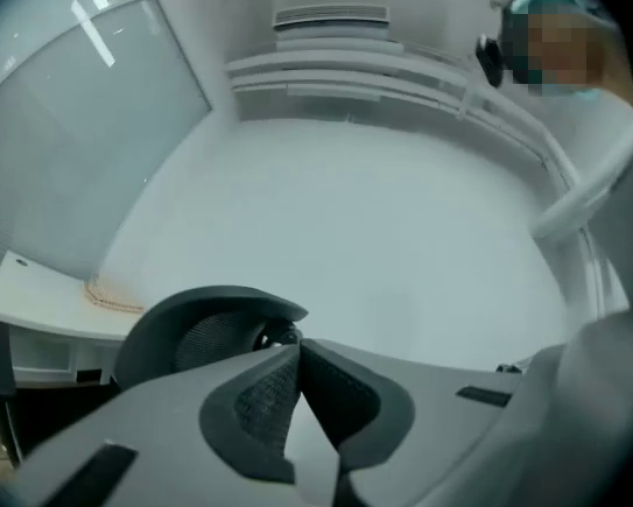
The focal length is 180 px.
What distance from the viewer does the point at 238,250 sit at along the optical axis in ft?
2.885

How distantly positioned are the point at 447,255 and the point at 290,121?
1589 millimetres

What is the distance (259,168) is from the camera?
1122 millimetres

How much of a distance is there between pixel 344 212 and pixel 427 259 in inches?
19.52

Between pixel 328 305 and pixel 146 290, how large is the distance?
1096mm

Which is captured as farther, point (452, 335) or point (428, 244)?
point (428, 244)

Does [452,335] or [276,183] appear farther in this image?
[276,183]

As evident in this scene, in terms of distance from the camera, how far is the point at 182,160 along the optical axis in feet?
3.312

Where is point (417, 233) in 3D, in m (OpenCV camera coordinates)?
(0.546, -0.106, 0.889)

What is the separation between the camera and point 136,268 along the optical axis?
835 mm

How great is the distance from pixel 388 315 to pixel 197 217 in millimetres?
1231

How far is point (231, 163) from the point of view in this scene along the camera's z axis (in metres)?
1.168

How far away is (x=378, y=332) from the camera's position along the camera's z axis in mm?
715

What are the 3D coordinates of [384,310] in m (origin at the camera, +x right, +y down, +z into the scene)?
(0.305, 0.253, 0.749)

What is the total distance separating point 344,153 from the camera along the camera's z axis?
3.756ft

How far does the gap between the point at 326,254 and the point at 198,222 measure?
83.0cm

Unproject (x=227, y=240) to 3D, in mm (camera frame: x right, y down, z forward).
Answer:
(-492, -73, 903)

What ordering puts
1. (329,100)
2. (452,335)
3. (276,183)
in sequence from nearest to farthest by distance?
(452,335) < (276,183) < (329,100)

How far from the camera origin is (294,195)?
1010 millimetres

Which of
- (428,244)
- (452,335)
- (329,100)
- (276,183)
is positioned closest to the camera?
(452,335)

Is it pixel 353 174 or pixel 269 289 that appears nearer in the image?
pixel 269 289

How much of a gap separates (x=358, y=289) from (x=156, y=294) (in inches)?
44.41

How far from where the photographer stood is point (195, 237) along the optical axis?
3.020 feet
